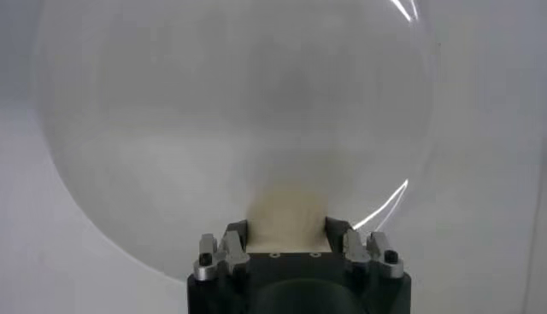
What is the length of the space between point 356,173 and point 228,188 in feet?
0.396

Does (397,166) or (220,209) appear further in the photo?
(397,166)

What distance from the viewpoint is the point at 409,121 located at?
0.265 m

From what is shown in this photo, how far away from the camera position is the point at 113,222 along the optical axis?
0.224 metres

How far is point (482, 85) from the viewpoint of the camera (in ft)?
0.952

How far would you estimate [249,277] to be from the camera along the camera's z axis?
0.144 meters

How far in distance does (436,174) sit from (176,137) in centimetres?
26.0

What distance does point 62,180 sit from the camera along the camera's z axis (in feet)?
0.717

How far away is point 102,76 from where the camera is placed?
211 millimetres

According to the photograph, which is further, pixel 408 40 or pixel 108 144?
pixel 408 40

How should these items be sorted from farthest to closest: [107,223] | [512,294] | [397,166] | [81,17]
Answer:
[512,294], [397,166], [107,223], [81,17]

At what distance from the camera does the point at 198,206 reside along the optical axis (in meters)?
0.246

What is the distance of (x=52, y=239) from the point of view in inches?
9.00

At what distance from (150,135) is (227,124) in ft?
0.206

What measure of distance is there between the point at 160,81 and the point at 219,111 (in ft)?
0.169

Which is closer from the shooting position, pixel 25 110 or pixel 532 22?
pixel 25 110

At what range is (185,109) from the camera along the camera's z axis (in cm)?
23.2

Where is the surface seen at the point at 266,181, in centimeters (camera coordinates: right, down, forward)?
(-0.9, 1.7, 25.5)

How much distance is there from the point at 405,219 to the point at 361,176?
2.93 inches

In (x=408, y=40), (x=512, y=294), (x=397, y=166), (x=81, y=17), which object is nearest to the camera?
(x=81, y=17)

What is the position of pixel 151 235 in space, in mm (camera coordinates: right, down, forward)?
(-103, 61, 232)

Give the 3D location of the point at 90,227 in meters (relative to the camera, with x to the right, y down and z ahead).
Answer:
(-0.155, 0.055, 0.234)

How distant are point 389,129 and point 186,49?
192mm
